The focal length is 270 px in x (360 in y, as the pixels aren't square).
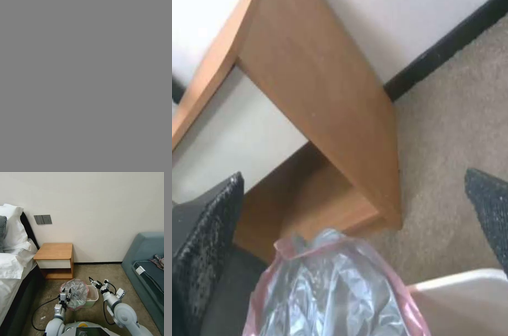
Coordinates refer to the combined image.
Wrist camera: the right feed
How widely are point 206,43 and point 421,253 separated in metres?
0.690

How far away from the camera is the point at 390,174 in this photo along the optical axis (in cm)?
65.0

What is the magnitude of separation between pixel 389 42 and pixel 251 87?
448mm

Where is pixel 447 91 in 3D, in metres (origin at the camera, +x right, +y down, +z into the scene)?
(0.276, -0.147, 0.695)

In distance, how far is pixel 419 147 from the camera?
68.2 cm

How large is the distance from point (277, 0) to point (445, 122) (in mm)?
436

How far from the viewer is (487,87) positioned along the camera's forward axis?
0.620 meters

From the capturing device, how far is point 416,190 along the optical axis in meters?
0.633

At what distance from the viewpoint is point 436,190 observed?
23.45 inches

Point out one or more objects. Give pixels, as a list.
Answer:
- bag (330, 299)

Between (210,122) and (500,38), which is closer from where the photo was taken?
(210,122)

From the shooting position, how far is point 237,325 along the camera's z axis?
0.735m

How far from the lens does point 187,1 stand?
66.3 cm

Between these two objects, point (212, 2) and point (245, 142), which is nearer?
point (245, 142)

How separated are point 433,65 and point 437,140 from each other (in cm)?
19.1

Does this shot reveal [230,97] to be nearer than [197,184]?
Yes

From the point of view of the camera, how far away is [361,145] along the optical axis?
22.98 inches

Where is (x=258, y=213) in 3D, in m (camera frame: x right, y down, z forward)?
(-0.247, 0.102, 0.796)
